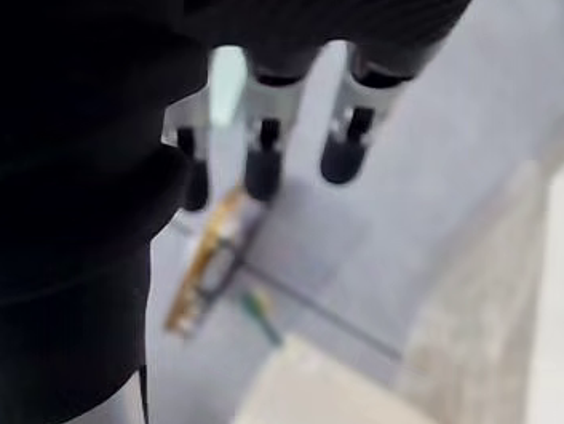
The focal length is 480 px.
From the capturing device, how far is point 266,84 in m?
0.139

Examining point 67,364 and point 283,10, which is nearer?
point 67,364

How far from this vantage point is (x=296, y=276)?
2.560ft

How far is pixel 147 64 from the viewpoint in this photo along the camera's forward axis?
0.061m

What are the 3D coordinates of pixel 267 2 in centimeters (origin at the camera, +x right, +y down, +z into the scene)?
(-0.3, -3.7, 8.9)

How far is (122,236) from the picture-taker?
0.065m

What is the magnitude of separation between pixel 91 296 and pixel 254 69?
0.085 metres

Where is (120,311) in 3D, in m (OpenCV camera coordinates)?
(-0.025, 0.015, 0.072)

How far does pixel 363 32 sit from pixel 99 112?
0.200ft

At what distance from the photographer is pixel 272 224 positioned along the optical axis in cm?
74.0

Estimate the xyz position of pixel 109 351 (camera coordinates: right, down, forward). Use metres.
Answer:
(-0.028, 0.022, 0.073)

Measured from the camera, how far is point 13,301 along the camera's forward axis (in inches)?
2.36

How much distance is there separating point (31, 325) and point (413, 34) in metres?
0.087

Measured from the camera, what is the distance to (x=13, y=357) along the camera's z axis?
0.065 metres

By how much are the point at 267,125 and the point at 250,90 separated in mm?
13

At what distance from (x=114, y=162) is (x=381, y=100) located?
0.328 feet

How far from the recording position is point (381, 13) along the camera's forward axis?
95 millimetres

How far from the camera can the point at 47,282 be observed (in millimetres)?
60

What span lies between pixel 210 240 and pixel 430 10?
0.575 meters
